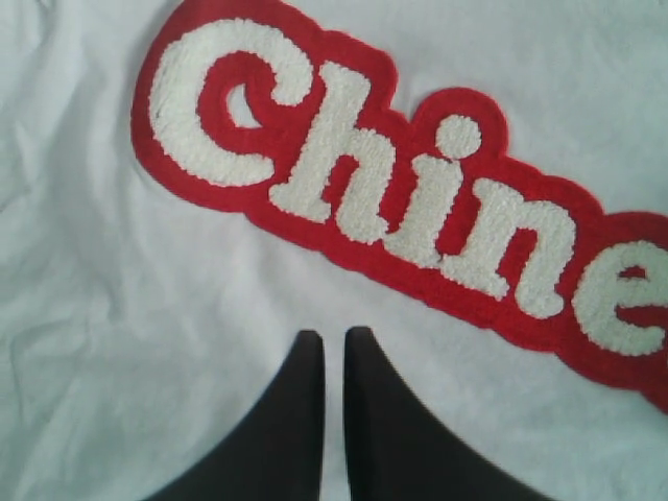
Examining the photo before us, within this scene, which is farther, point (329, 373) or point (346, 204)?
point (346, 204)

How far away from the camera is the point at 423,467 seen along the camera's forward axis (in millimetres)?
66

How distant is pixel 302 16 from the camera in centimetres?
21.2

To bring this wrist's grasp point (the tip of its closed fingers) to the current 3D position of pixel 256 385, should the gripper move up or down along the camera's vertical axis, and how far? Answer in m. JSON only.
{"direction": "down", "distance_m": 0.031}

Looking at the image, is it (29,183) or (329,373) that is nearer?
(329,373)

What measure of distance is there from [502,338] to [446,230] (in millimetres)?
48

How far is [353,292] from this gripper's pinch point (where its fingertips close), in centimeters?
9.3

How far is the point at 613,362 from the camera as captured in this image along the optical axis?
7.87 inches

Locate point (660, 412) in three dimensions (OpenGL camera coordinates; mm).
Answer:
(124, -70, -197)

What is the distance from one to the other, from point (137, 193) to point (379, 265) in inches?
4.08

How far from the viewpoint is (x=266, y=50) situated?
8.29 inches

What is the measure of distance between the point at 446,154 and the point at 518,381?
0.310 feet

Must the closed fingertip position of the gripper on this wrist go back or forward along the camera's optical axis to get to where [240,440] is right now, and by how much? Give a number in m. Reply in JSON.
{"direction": "back", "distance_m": 0.045}

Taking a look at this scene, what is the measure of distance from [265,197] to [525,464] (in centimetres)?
14.6

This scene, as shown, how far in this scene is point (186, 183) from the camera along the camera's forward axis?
0.693 ft

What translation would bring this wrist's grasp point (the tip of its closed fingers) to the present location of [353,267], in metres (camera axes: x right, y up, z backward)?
(0.007, 0.018, -0.091)

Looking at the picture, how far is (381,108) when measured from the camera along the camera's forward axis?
21.2cm

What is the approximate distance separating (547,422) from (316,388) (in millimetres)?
150

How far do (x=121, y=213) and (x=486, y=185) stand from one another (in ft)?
0.491

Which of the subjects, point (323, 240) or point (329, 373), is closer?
point (329, 373)

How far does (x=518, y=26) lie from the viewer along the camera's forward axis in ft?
0.681

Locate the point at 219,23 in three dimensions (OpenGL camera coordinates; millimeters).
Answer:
(-45, 83, -209)

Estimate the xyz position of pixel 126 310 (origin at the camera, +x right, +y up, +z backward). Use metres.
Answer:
(-0.087, -0.035, -0.219)

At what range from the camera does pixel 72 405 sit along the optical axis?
0.730 feet

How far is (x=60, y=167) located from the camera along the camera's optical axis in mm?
217
